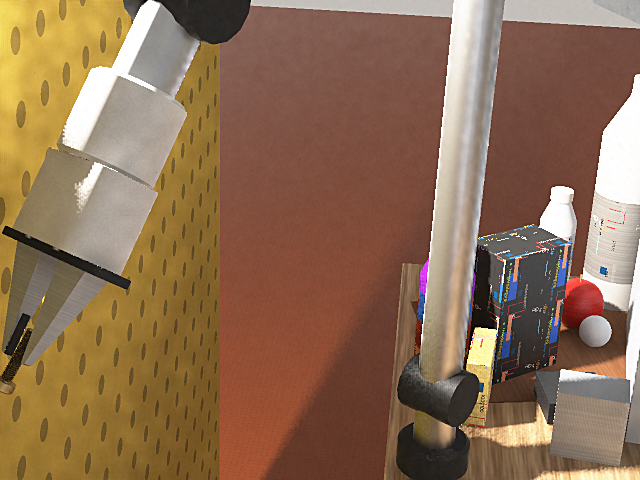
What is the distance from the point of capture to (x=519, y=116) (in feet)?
14.242

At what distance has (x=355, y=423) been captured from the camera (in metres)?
2.366

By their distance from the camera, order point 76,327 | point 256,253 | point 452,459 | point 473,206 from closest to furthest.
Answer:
point 76,327 < point 473,206 < point 452,459 < point 256,253

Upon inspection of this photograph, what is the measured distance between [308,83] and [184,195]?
3.300m

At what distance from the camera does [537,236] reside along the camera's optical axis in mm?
1346

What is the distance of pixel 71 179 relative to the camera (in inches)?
27.53

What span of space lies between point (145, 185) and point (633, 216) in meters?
0.922

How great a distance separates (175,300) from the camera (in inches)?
54.82

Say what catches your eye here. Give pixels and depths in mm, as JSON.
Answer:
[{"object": "ball", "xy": [595, 331], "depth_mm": 1418}]

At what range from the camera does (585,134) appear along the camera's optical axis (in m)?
4.170

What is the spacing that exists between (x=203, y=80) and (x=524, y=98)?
3.263m

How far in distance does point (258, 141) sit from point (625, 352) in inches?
104.33

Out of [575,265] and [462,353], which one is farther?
[575,265]

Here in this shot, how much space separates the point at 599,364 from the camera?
140.1cm

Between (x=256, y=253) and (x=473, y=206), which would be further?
(x=256, y=253)

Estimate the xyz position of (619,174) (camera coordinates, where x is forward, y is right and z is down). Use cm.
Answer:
(146.5, 38.4, -8.4)

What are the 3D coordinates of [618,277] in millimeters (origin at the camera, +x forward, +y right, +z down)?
(1516, 396, 50)

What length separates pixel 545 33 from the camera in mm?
5591
